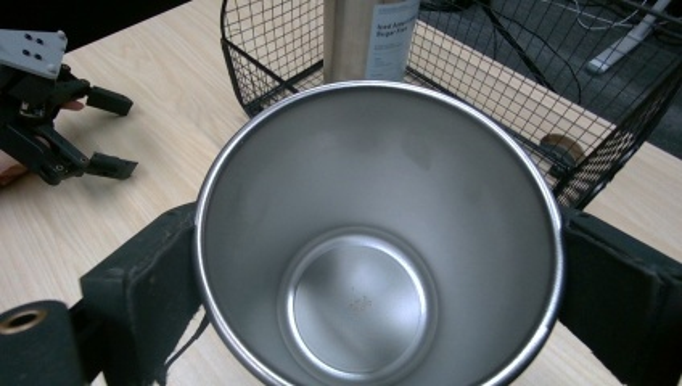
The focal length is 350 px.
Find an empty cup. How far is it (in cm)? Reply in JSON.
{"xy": [362, 266], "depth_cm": 12.8}
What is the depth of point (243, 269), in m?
0.10
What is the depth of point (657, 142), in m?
1.25
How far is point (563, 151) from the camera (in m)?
0.39
